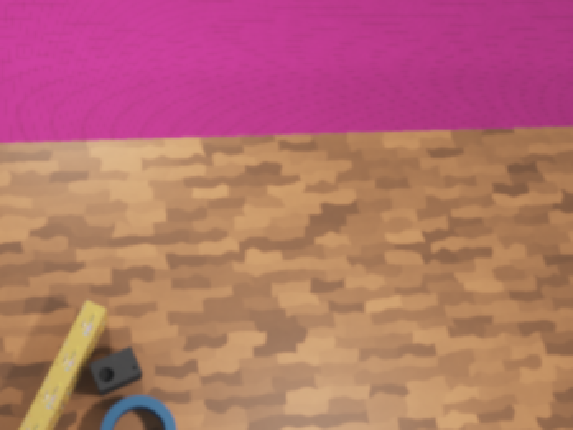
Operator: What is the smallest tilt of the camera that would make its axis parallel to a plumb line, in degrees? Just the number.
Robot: 25
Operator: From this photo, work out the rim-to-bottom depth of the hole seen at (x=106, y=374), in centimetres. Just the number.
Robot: 1.3
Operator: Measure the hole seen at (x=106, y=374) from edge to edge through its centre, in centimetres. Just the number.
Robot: 2.1
